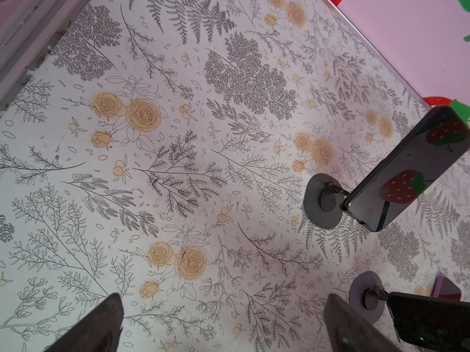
Input: How far forward until the jaws are level with the round-based stand at x=322, y=202? I need it in metres. Number only.
Output: 0.214
Input: Would the gripper have to move left or right to meet the round-based stand at x=322, y=202?
Output: right
Input: the dark phone at x=468, y=321 less than 0.2 meters from the end effector fingertips
True or false?
Output: False.
